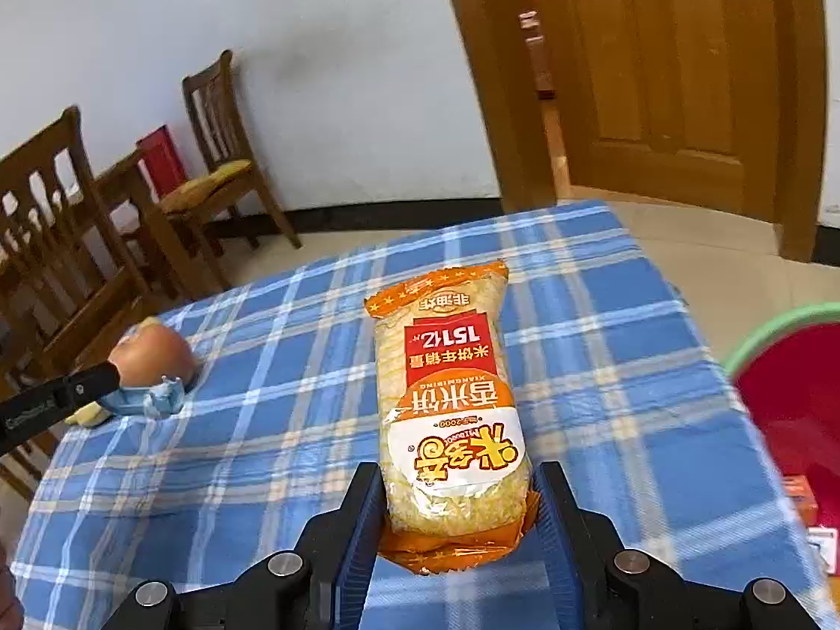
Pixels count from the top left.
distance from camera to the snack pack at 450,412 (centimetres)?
Looks like 11.9 cm.
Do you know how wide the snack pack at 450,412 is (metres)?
Best guess: 0.036 m.
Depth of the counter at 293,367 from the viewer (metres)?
Roughly 0.320 m from the viewpoint.
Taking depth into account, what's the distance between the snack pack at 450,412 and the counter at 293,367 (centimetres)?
Straight line: 23.3 cm.
